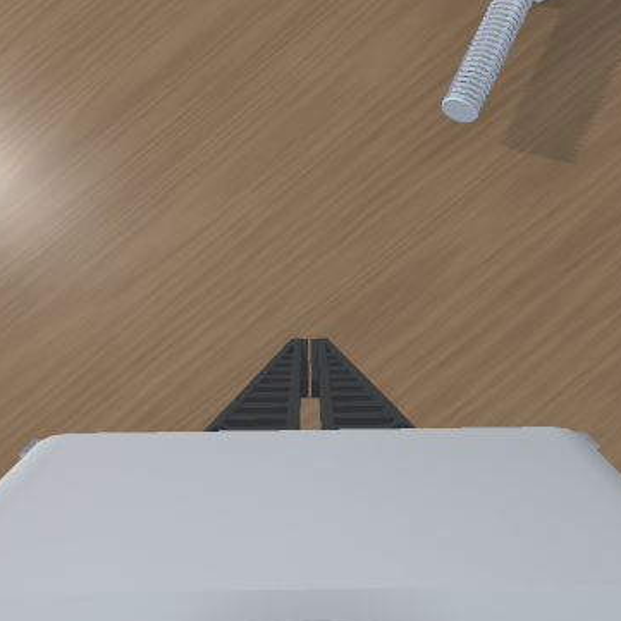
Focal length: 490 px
Lateral offset, tool tip to point (434, 176)? right: 7.0cm
Looking at the image, does point (262, 47) sit to the right of the end effector? True or false? false
By how much should the gripper move forward to bring its tips level with point (262, 47)? around 17.8cm
